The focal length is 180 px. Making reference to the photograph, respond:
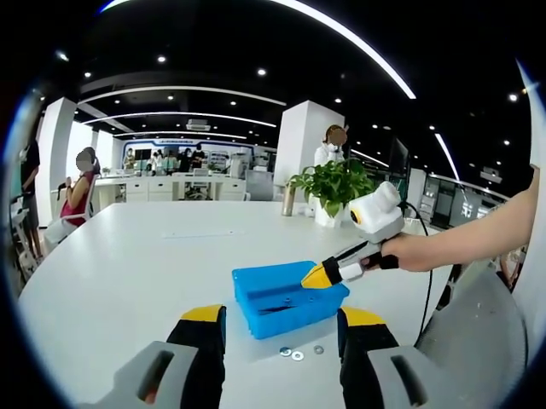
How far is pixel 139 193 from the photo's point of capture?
1908mm

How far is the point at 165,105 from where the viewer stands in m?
2.99

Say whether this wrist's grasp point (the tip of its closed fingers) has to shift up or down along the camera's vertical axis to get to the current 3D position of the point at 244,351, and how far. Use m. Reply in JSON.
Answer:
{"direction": "down", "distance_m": 0.114}

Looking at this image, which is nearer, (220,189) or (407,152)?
(407,152)

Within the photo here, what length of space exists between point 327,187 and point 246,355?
2.263ft

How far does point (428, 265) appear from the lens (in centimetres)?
18.6

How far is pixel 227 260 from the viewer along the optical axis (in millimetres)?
421

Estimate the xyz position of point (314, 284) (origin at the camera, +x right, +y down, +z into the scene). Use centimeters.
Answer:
(4.5, 9.5, 25.8)

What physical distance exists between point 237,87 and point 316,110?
1.62 meters

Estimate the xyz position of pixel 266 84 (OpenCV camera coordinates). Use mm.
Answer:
(-334, -2531, 2601)

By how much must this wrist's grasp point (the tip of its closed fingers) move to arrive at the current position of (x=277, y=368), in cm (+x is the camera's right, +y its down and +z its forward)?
(-1.2, 12.5, 5.3)

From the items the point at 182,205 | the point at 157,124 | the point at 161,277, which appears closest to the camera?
the point at 161,277

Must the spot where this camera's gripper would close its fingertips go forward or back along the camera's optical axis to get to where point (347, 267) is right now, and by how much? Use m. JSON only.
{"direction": "forward", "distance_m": 0.114}

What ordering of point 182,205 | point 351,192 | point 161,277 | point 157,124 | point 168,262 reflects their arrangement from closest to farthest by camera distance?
point 161,277, point 168,262, point 351,192, point 182,205, point 157,124

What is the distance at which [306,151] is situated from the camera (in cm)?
312.7

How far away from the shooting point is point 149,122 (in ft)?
11.69

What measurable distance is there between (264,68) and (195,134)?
328.7cm

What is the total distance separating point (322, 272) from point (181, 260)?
1.082ft

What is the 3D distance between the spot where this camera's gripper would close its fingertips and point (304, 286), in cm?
16.1

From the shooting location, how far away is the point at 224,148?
4736 millimetres

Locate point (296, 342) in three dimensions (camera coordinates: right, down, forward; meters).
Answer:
(0.017, 0.174, 0.214)

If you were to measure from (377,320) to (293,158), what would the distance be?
346.2cm

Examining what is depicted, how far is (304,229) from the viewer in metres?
0.75

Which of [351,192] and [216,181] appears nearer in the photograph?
[351,192]

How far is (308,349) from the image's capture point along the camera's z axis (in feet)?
0.67

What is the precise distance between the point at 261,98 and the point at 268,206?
324.9 cm

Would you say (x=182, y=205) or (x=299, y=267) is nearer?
(x=299, y=267)
